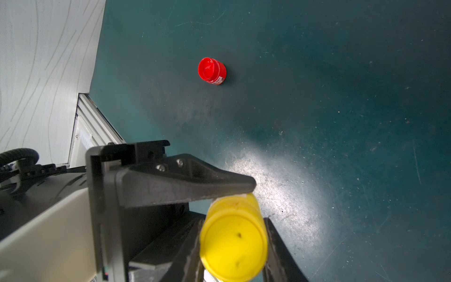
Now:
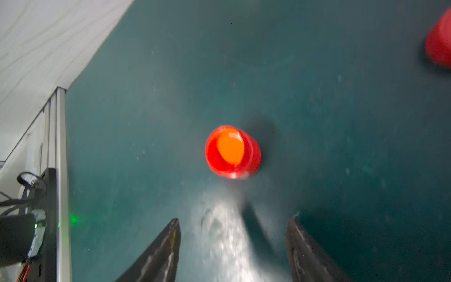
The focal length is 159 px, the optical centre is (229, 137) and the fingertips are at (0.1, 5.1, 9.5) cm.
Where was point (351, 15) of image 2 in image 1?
out of view
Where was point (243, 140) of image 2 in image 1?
[214, 62]
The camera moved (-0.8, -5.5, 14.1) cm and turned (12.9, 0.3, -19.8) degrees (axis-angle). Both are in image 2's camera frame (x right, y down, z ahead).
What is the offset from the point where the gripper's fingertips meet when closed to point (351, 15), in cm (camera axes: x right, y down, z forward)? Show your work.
Same point in image 1: out of view, so can't triangulate
Depth ≈ 12.7 cm
Right of the camera ≈ 9.8 cm
Down from the camera ≈ -9.2 cm
From the fingertips = (right, down, depth) - fingertips = (9.8, -9.2, 12.7) - (0.1, 5.1, 9.5) = (9.7, -14.3, 3.2) cm
Between the fingers? no
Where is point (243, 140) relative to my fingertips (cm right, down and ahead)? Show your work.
Same point in image 1: (214, 62)
Lens distortion: small, but non-square pixels can throw off triangulation
Depth ≈ 10.4 cm
Right of the camera = (x - centre x) * depth / focal length = (243 - 229) * 10.4 / 159 = 0.9 cm
Down from the camera = (y - centre y) * depth / focal length = (140 - 137) * 10.4 / 159 = 0.2 cm
From the fingertips = (right, down, depth) - fingertips = (0.9, 0.2, 10.4) - (0.1, 5.1, 9.5) = (0.8, -4.9, 0.9) cm
Between the fingers? no
